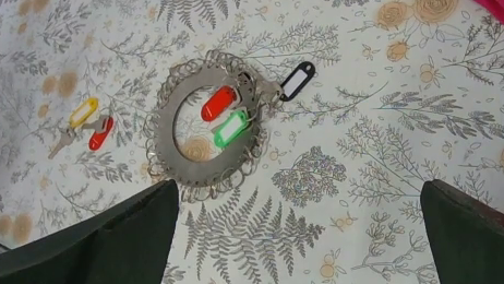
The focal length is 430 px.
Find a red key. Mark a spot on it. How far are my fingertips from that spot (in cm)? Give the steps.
Where the fingertips would meet: at (300, 187), depth ~ 14.9 cm
Red key: at (225, 96), depth ~ 46.1 cm
Ahead = object depth - fingertip depth = 46.1 - 14.9 = 31.2 cm
Right of the fingertips ~ -8.3 cm
Down from the fingertips ~ -5.9 cm
Straight-line distance = sqrt(ahead**2 + right**2 + down**2) = sqrt(31.2**2 + (-8.3)**2 + (-5.9)**2) = 32.8 cm
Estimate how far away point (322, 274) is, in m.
0.377
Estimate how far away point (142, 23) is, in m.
0.555
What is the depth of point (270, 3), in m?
0.474
